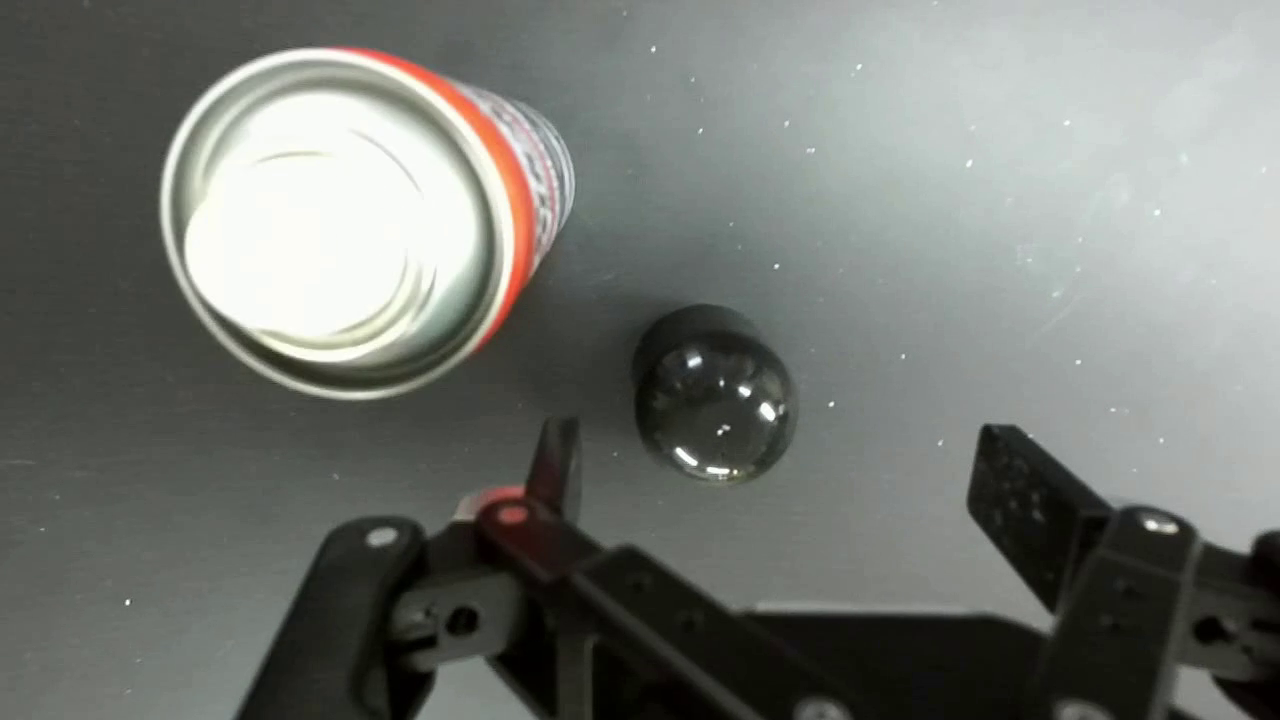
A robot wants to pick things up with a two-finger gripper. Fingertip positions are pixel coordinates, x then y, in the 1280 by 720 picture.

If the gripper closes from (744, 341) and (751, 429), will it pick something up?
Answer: No

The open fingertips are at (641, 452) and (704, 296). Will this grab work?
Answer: Yes

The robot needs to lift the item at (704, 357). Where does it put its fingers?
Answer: [[607, 423], [813, 350]]

